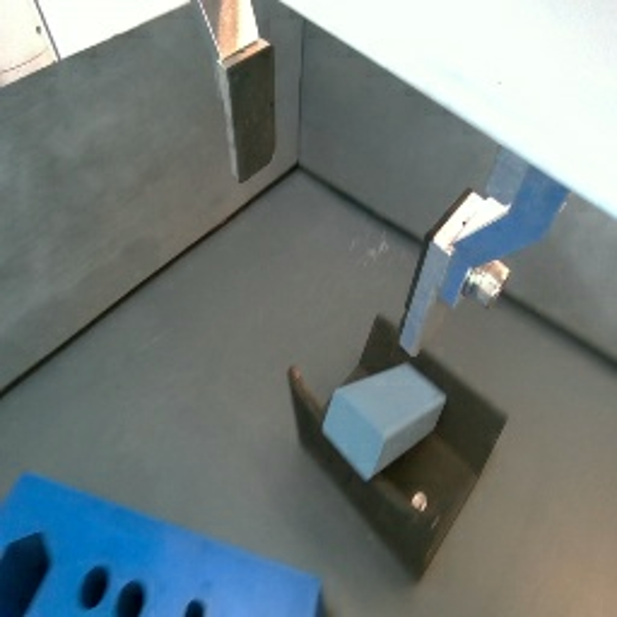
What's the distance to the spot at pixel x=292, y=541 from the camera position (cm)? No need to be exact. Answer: Roughly 28 cm
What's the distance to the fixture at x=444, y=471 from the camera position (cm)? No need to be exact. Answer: Roughly 29 cm
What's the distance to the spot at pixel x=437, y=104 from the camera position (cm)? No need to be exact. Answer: Roughly 43 cm
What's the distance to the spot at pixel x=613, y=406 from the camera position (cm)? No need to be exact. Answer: Roughly 31 cm
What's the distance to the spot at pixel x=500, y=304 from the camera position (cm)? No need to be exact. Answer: Roughly 38 cm
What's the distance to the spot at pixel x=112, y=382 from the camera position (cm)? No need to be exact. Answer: Roughly 38 cm
